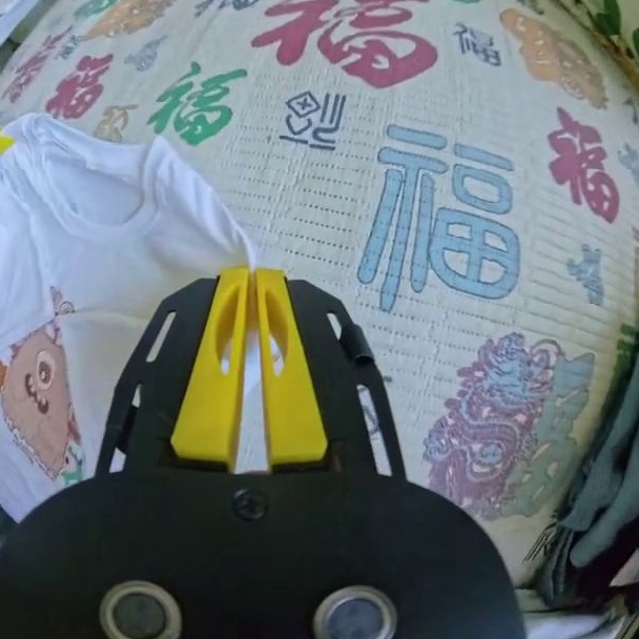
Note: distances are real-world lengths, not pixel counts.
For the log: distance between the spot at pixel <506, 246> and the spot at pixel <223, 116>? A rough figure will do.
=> 25 centimeters
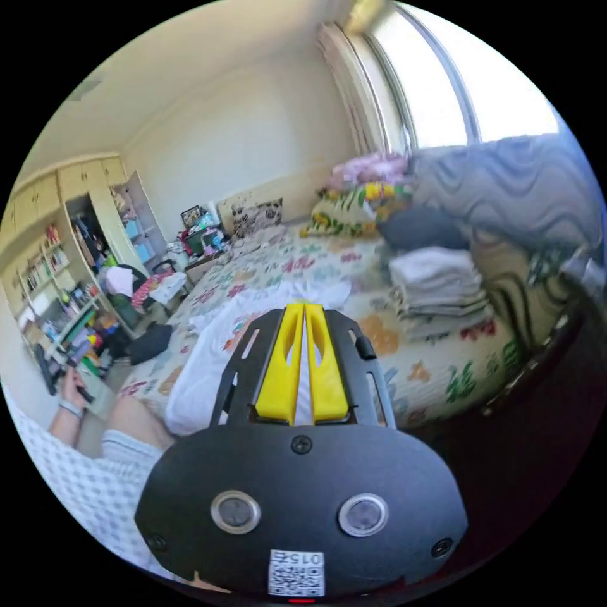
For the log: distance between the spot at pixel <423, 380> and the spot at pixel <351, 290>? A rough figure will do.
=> 39 centimeters
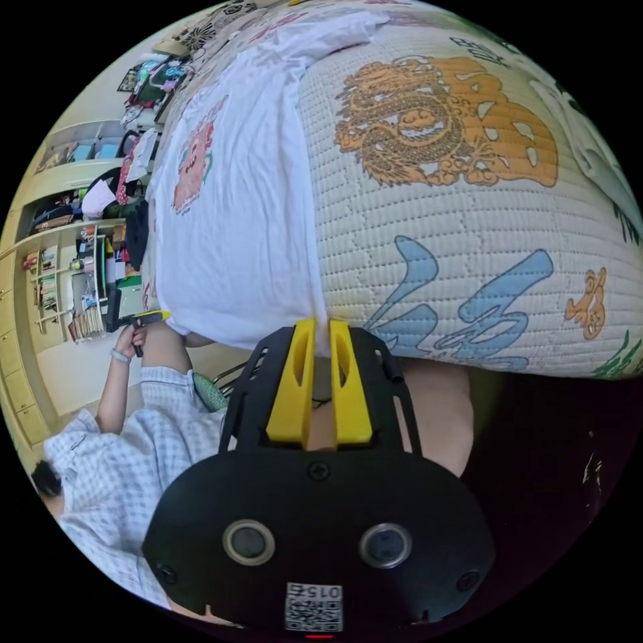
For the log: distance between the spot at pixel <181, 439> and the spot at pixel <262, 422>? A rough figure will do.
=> 26 centimeters
